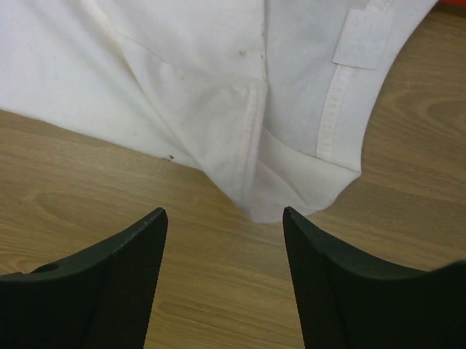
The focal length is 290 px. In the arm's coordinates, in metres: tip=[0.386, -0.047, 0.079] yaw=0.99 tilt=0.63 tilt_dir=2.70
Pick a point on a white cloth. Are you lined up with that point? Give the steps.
White cloth: pixel (165, 79)
Where the gripper would land if it went straight down: (231, 190)
Gap right in the picture ≈ -0.042 m
Gap up in the picture ≈ 0.072 m
Picture right, in the arm's axes = (cos(yaw), sin(yaw)) = (cos(0.99), sin(0.99)) = (0.549, 0.836)
Picture up, in the arm's axes = (-sin(yaw), cos(yaw)) = (-0.836, 0.549)
Move = gap right × picture right + gap up × picture up = -0.042 × (0.549, 0.836) + 0.072 × (-0.836, 0.549) = (-0.083, 0.004) m
Target = tip + move = (0.386, -0.047) + (-0.083, 0.004) = (0.303, -0.043) m
Length of the move = √((-0.083)² + 0.004²) = 0.083 m
Lined up (within 0.02 m)? 0.083 ≥ 0.02, so no
